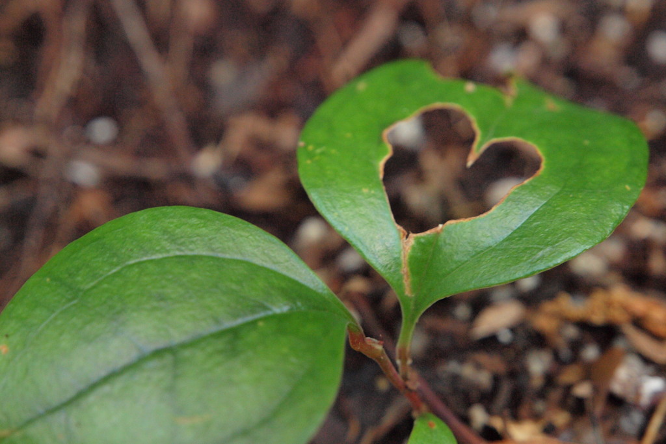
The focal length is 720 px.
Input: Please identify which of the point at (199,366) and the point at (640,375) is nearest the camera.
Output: The point at (199,366)
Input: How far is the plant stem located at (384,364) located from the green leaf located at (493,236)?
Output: Around 0.8 in
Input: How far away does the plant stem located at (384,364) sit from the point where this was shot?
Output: Around 3.2 in
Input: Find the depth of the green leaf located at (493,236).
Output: Around 3.2 in
